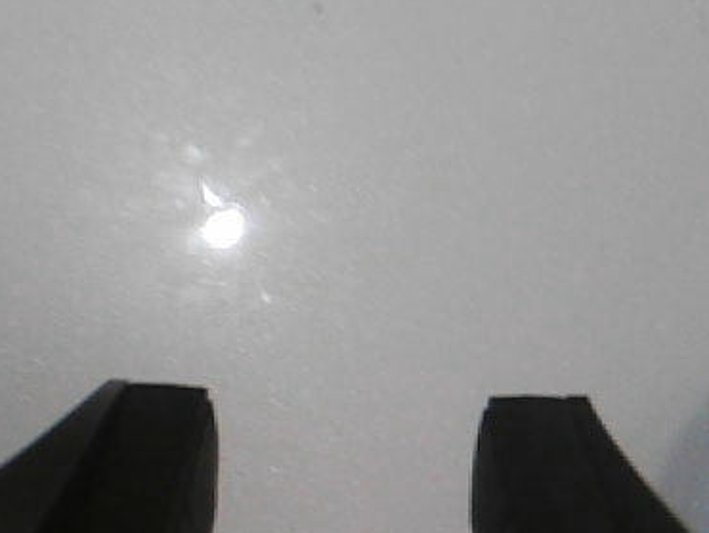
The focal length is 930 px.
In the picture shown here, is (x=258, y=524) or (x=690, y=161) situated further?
(x=690, y=161)

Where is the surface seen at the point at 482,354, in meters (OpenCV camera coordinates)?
(0.047, 0.033, 0.348)

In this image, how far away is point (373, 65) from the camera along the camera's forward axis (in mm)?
394

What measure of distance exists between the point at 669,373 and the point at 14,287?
251mm

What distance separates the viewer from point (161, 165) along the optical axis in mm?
385

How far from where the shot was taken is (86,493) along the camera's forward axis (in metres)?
0.095

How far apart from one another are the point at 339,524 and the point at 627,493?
0.810 feet

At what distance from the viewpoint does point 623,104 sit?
37.8 cm

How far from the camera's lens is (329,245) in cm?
36.7

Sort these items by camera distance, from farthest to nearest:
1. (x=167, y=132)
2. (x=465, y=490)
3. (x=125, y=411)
(x=167, y=132), (x=465, y=490), (x=125, y=411)

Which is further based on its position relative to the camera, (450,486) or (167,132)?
(167,132)

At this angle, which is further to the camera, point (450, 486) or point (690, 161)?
point (690, 161)

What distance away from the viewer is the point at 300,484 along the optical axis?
33.6cm

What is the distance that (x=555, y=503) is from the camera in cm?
9.4

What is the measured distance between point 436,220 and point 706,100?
0.394 feet

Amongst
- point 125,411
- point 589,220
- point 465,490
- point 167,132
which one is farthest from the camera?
point 167,132

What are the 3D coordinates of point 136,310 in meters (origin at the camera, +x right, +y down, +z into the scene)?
(-0.084, 0.017, 0.364)

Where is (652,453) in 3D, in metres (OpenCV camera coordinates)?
(0.104, 0.065, 0.330)

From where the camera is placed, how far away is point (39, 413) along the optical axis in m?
0.353

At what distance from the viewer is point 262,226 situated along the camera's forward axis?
0.372 m

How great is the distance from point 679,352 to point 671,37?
135 mm

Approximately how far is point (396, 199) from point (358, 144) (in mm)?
30

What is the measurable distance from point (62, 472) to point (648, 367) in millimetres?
283
